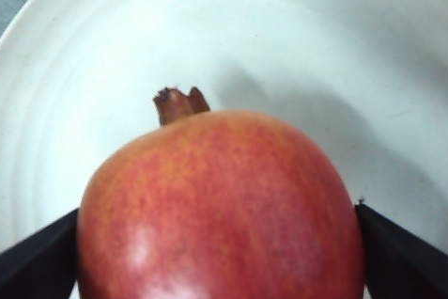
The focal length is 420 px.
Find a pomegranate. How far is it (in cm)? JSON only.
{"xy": [219, 233], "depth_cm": 8.5}
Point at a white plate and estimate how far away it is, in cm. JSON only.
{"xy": [301, 16], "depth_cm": 16.0}
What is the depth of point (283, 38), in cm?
16.3
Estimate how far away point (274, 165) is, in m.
0.094
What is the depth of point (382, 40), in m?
0.154
